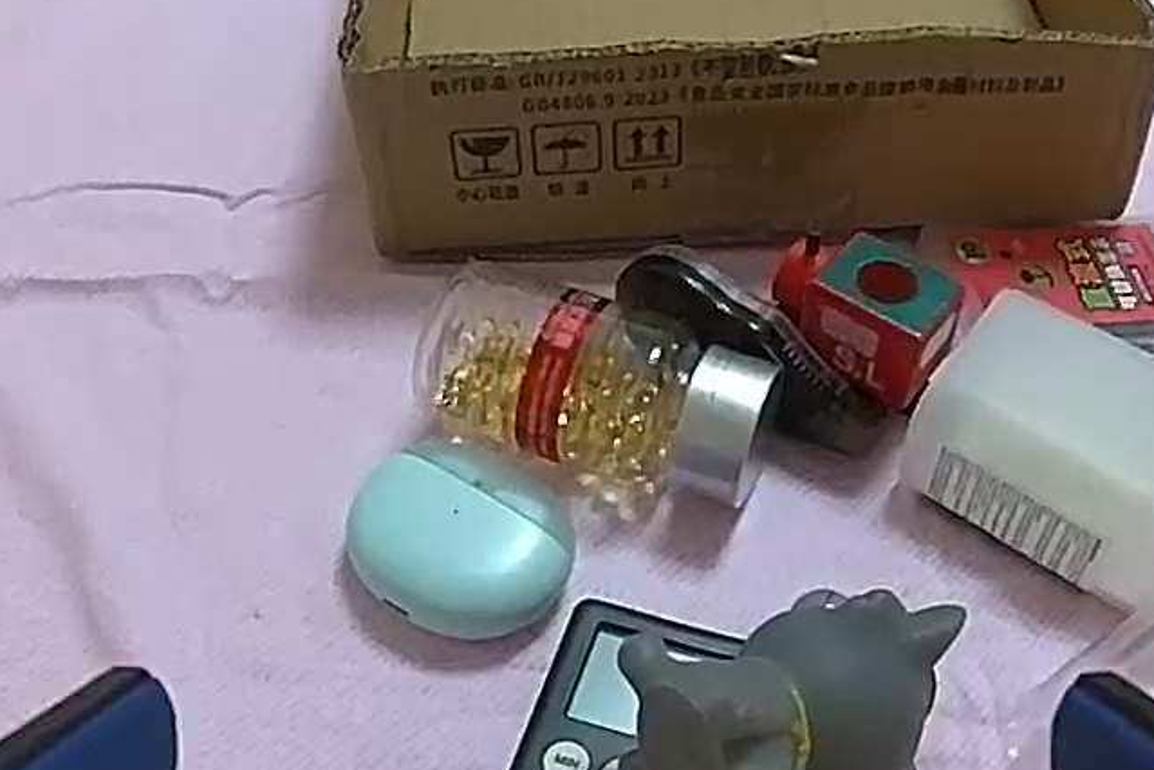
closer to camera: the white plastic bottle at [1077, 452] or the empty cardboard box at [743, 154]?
the white plastic bottle
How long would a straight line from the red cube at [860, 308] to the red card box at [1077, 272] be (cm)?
approx. 10.8 cm
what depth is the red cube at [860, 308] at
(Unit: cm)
approx. 35.3 cm
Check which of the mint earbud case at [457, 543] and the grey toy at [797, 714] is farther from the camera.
the mint earbud case
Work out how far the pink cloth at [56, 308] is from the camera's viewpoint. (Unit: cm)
approx. 41.1 cm
